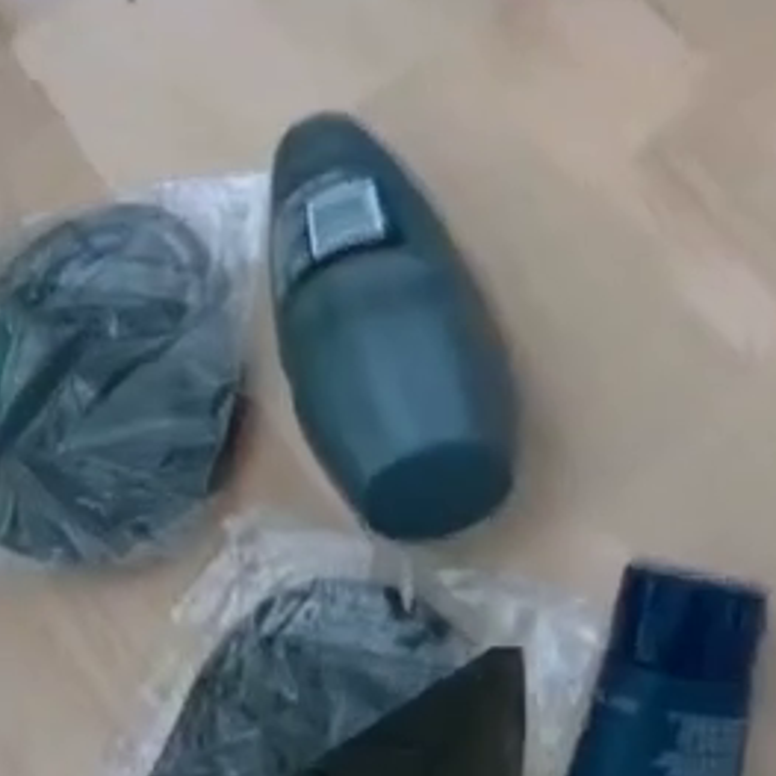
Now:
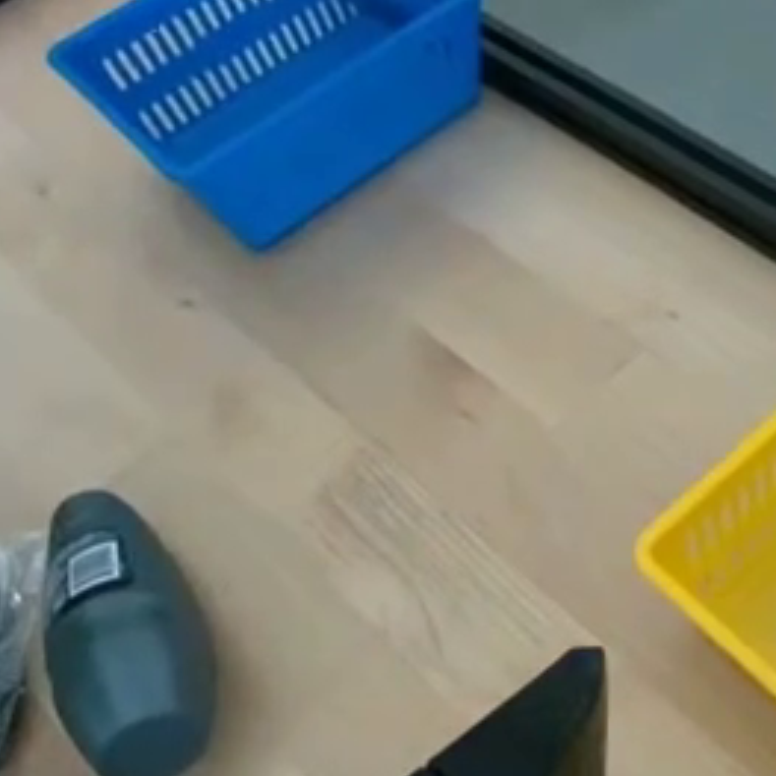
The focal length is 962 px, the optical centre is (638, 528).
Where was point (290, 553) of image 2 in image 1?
[606, 231]
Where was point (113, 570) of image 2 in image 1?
[373, 223]
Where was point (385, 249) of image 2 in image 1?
out of view
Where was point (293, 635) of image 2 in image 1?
[611, 350]
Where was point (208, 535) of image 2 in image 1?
[486, 196]
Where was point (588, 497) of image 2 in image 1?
out of view
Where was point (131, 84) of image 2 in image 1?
out of view
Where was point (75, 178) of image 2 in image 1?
out of view
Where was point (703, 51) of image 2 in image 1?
out of view
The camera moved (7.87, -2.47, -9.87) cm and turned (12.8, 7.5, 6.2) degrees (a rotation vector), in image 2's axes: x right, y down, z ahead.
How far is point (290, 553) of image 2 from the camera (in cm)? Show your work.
In image 1: (606, 231)
Lens distortion: small
With the camera's turn undone = (606, 231) rotated by (-12.8, -7.5, -6.2) degrees = (463, 464)
Parallax in x = 463 - 290 = 173 px
Pixels from centre = 463 - 638 = -175 px
Depth = (focal length × move right - pixels from centre × move ahead) / parallax = (962 × 7.87 - (-175) × (-9.87)) / 173 = (7570.94 - 1727.25) / 173 = 5843.69 / 173 = 33.8 cm
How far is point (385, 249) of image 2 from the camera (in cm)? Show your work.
In image 1: out of view, so can't triangulate
Depth ≈ 40.0 cm
